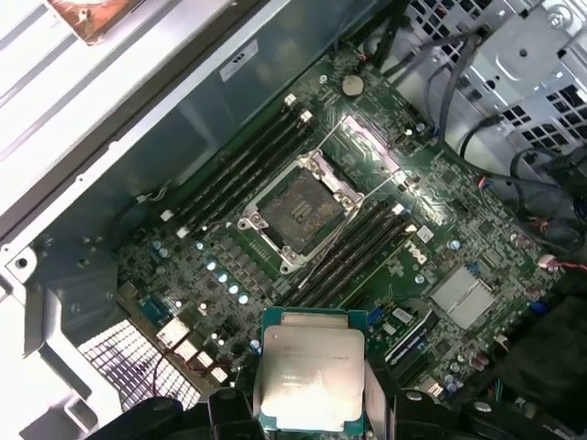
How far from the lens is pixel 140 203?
28.9 centimetres

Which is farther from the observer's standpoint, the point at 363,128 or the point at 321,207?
the point at 321,207

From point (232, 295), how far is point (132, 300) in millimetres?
86

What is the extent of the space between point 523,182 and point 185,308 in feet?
1.05

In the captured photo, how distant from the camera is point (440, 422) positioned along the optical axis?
104mm

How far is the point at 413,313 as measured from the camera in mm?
281

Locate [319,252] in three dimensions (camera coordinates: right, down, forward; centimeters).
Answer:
(2.5, 2.6, 33.1)

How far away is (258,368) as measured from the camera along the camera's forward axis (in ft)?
0.48

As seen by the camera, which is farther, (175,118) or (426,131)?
(426,131)

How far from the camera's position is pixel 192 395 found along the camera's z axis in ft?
0.92

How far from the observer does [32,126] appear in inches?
13.61

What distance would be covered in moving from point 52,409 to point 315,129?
0.35m

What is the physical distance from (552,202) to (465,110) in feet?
0.38

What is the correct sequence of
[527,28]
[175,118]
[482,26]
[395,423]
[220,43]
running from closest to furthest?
1. [395,423]
2. [220,43]
3. [175,118]
4. [527,28]
5. [482,26]

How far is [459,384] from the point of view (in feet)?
1.06

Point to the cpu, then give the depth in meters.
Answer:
(311,369), 0.152 meters

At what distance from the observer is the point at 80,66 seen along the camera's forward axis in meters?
0.35

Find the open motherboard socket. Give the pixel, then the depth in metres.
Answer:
[298,209], 0.331 metres

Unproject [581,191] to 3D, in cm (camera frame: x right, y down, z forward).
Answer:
(22.5, -2.5, 27.9)
